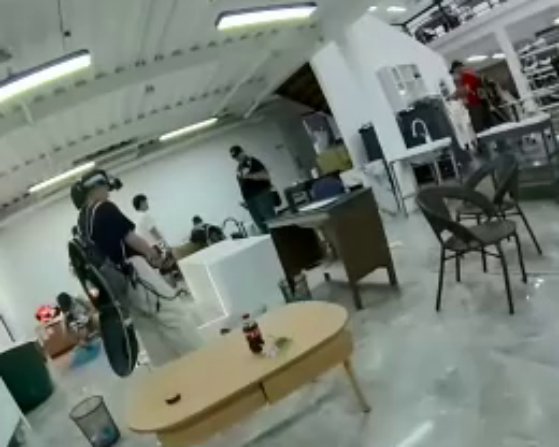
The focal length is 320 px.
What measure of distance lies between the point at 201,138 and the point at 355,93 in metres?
2.534

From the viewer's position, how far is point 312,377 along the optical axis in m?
1.140

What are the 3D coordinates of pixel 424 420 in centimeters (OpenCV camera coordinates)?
(62.4, 73.1, 117.6)

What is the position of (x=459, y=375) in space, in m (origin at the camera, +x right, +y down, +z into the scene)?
(0.840, 0.620, 1.372)

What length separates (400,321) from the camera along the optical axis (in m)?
2.008

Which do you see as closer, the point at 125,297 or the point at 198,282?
the point at 125,297

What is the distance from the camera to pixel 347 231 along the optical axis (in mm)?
2325

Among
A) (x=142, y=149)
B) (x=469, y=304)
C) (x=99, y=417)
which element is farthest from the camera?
(x=142, y=149)

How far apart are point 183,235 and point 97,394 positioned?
10.565 ft

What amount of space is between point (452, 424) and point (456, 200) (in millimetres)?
1409

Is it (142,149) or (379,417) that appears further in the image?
(142,149)

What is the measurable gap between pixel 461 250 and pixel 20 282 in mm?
5369

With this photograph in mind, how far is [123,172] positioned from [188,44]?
2252 millimetres

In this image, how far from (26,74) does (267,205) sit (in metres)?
3.655

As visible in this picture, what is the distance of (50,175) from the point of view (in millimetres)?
4272

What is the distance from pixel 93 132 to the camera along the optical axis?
452.2 cm

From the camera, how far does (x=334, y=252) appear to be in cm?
293.5

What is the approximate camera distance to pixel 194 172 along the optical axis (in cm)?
530.0

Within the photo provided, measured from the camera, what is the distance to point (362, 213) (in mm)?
2411

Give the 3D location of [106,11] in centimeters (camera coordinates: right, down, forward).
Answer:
(-124.7, -181.4, 228.8)

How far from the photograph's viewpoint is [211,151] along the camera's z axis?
17.948ft

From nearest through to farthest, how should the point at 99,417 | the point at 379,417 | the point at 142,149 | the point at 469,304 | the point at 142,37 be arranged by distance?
the point at 379,417, the point at 99,417, the point at 469,304, the point at 142,37, the point at 142,149

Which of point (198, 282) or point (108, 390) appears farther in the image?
point (198, 282)
